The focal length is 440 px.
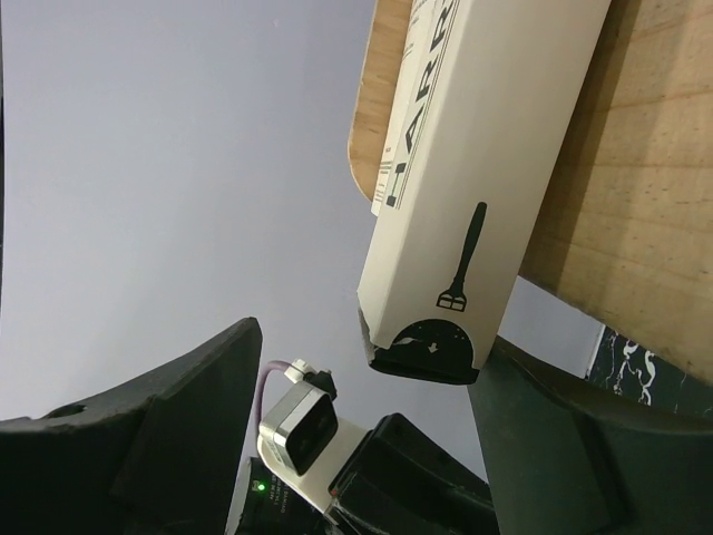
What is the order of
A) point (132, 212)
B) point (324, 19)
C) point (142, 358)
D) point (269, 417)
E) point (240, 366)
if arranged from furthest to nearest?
point (142, 358), point (132, 212), point (324, 19), point (269, 417), point (240, 366)

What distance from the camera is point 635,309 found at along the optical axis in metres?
0.088

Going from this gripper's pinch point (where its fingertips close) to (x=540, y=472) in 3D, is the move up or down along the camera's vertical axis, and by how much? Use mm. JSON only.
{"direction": "down", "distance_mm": 18}

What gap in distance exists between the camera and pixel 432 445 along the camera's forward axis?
0.272m

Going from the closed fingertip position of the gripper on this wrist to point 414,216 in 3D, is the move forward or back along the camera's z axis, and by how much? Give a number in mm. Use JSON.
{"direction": "back", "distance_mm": 42}

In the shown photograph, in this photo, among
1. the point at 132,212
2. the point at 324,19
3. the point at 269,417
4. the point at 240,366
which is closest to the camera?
the point at 240,366

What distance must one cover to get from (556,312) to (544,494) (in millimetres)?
720

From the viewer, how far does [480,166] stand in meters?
0.104

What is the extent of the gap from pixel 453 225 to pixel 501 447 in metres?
0.055

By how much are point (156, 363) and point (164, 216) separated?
240 millimetres

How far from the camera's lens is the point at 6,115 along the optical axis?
592 mm

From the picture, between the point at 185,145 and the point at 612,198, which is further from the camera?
the point at 185,145

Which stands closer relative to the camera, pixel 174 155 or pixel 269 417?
pixel 269 417

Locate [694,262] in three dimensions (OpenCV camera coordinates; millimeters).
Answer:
(59, -2, 77)

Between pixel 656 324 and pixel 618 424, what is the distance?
0.104 feet

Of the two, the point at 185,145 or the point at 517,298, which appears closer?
the point at 185,145

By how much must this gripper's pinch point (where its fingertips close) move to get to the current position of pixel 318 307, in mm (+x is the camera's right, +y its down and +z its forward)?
(-67, 36, 553)

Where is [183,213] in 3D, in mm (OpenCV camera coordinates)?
(-265, -88, 649)

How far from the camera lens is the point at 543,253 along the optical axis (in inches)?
4.90

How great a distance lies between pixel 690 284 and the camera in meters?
0.077

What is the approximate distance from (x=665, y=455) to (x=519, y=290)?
71.0cm

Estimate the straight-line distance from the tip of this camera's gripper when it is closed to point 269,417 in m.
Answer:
0.136

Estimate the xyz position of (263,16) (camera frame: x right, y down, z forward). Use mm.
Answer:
(-134, -351, 593)

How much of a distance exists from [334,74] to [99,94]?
0.328 m

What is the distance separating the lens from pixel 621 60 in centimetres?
10.4

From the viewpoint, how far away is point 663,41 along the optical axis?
0.304 ft

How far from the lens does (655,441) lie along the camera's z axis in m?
0.049
